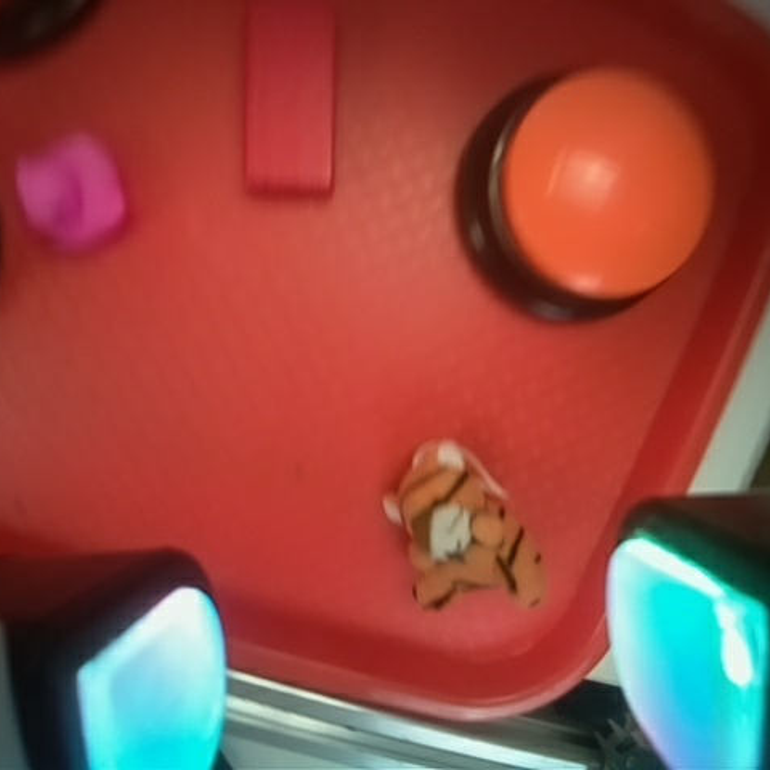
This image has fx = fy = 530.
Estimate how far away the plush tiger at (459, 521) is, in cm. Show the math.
Actual span ≈ 5.4 cm
Edges: (433, 443), (482, 588)
Span in pixels = √((482 - 433)² + (588 - 443)²) = 153 px
Depth = focal length · actual span / span in pixels = 530 · 5.4 / 153 = 18.7 cm
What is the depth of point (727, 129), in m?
0.202
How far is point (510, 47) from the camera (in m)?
0.186
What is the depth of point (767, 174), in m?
0.199
